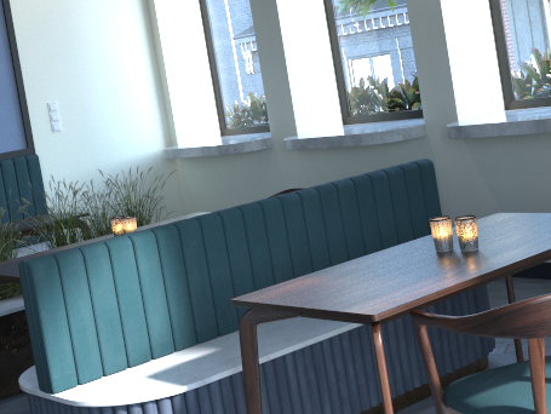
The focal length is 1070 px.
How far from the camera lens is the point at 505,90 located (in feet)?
23.2

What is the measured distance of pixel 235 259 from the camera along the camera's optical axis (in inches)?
178

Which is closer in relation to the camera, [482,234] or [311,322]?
[482,234]

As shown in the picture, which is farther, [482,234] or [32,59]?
[32,59]

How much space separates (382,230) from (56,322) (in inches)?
67.5

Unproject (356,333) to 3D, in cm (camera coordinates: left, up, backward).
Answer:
(-33, -51, -439)

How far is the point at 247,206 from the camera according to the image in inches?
181

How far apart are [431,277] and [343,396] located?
1.02 m

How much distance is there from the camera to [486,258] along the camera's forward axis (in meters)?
3.67

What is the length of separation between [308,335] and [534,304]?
1.50 meters

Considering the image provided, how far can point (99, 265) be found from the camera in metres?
4.11

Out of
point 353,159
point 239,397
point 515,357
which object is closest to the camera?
point 239,397

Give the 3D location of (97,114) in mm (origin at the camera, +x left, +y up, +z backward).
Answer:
(1488, 775, -8938)

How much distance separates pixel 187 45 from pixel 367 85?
2.02 metres

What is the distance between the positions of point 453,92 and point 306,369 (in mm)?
3078

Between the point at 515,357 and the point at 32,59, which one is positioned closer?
the point at 515,357

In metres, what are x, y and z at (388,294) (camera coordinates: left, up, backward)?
(-0.35, -0.27, -3.36)

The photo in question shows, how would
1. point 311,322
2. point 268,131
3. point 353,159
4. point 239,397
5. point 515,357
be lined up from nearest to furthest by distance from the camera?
1. point 239,397
2. point 311,322
3. point 515,357
4. point 353,159
5. point 268,131

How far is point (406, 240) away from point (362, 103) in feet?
10.4

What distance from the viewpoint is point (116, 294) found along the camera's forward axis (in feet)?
13.7

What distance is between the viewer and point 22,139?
8515mm

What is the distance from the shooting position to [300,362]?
4.21m

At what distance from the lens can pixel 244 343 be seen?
368 cm
